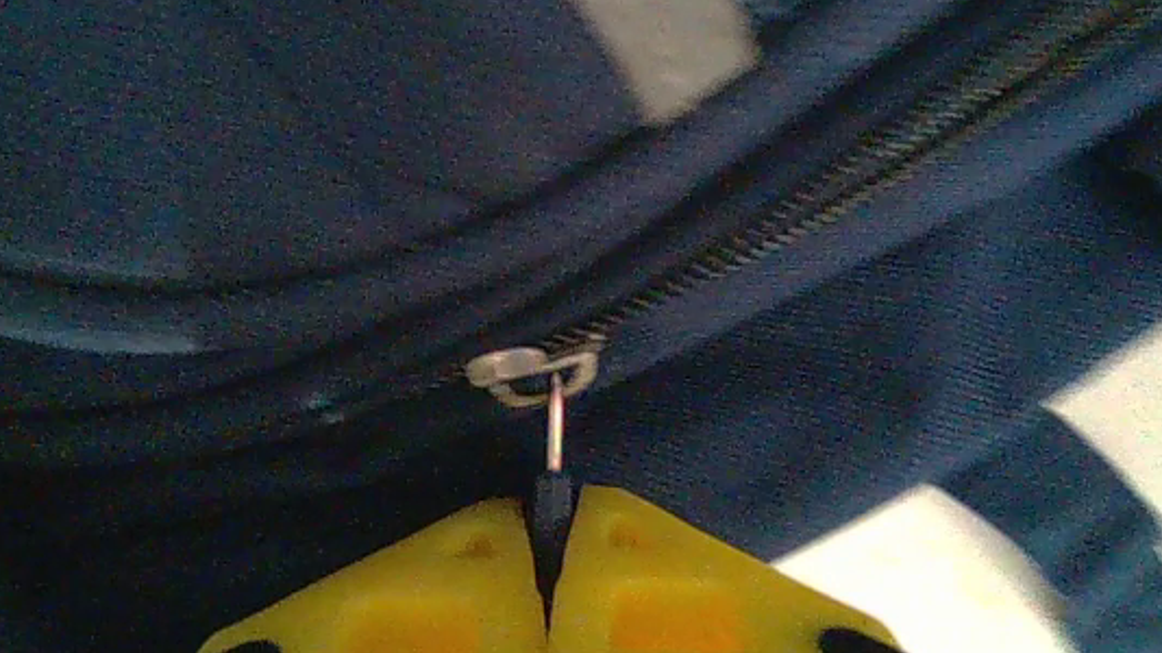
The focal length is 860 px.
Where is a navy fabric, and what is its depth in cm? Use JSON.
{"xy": [1045, 488], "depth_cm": 14.8}
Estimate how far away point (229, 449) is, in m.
0.098
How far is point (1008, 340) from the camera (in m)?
0.104
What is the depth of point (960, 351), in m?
0.102
